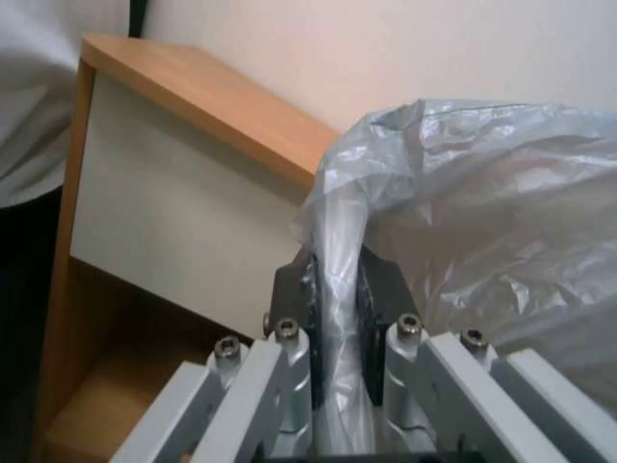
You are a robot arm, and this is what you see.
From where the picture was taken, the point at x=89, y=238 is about 0.313 m away.
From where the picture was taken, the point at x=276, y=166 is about 0.288 m away.
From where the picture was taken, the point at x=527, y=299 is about 0.165 m away.
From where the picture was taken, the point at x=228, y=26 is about 0.543 m away.
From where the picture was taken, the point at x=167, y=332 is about 0.575 m away.
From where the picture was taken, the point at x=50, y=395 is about 0.372 m away.
